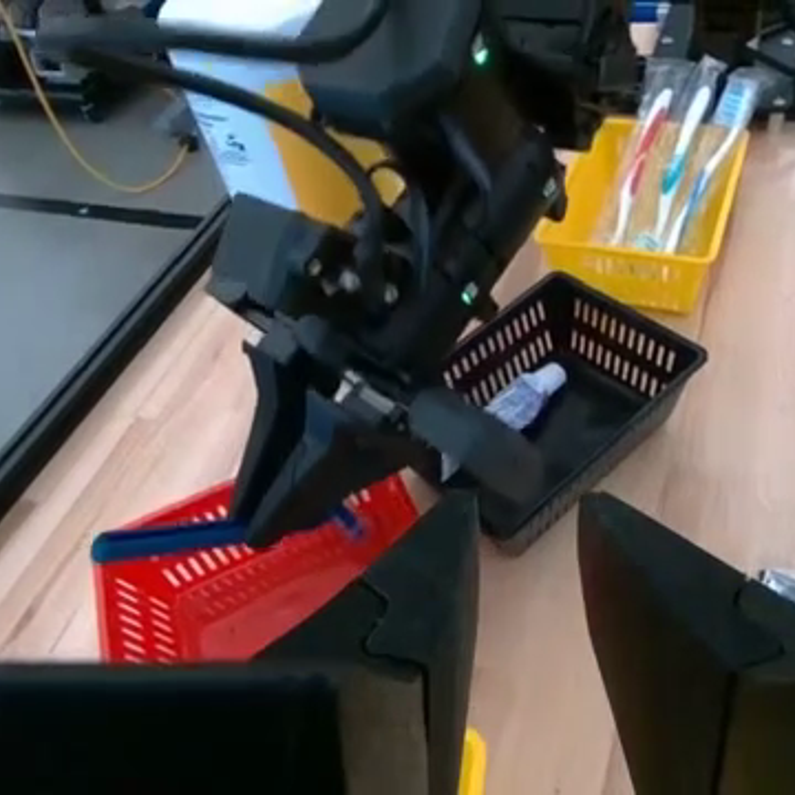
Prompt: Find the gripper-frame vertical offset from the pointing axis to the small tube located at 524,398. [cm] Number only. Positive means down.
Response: 8.2

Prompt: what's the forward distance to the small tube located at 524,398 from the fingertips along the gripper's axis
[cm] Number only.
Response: 29.2

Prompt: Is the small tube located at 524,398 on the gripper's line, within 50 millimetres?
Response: No

